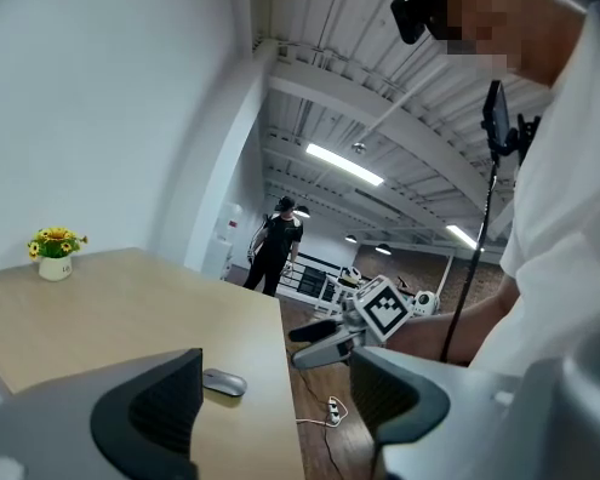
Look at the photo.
Question: Which is further off, the spot at (269, 206) or the spot at (439, 171)?
Answer: spot at (269, 206)

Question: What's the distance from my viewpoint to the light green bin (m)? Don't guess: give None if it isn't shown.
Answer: None

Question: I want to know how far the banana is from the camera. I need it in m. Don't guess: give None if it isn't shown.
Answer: None

